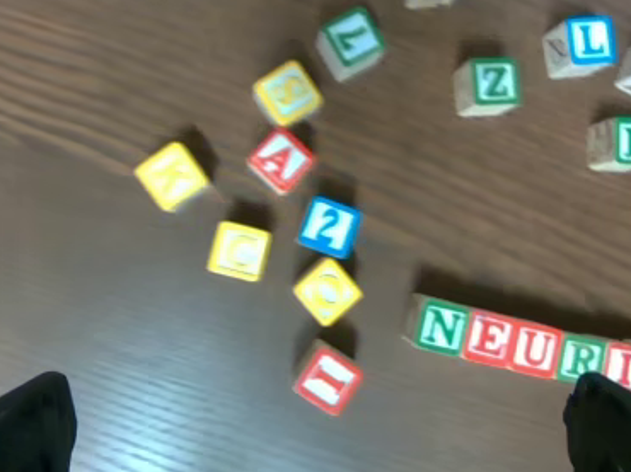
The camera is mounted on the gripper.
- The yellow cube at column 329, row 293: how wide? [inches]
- about 1.2 inches
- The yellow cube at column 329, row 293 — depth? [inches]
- about 12.8 inches
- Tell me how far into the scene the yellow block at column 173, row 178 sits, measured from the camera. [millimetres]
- about 320 millimetres
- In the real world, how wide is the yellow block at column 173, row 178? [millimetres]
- about 32 millimetres
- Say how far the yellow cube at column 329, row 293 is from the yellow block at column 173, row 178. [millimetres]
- about 113 millimetres
